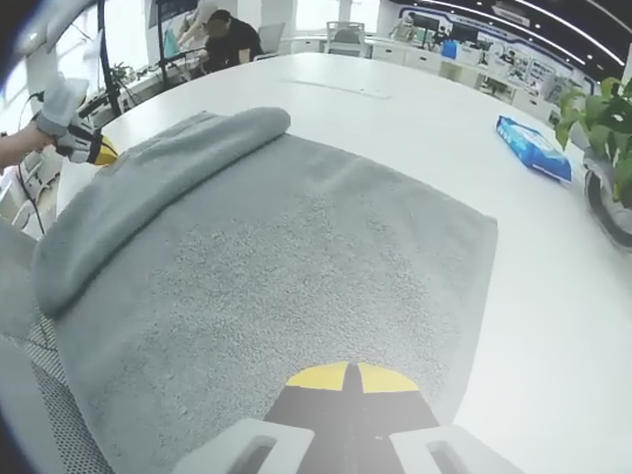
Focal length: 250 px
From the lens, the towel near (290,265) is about 15.8cm away.
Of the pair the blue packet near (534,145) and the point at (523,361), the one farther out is the blue packet near (534,145).
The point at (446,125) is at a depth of 33.7cm.
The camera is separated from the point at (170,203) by 20.9cm.
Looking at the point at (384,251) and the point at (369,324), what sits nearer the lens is the point at (369,324).
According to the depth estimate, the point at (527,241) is 16.8cm from the camera.
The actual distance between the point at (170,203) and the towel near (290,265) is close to 14.6cm.
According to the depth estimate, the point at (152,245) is 17.5cm from the camera.
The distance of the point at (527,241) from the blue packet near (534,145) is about 22.8cm.
